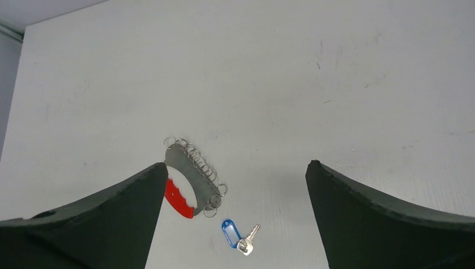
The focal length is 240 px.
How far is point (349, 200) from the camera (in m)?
0.093
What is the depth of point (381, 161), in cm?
36.4
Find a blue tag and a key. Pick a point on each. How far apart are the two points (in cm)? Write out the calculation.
Blue tag: pixel (229, 230), depth ~ 40.9 cm
Key: pixel (245, 247), depth ~ 39.5 cm
Gap in the image plane ~ 3.5 cm
Depth gap = 40.9 - 39.5 = 1.4 cm
Total distance = sqrt(gap in the image plane**2 + depth gap**2) = sqrt(3.5**2 + 1.4**2) = 3.8 cm
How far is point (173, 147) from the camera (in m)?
0.474
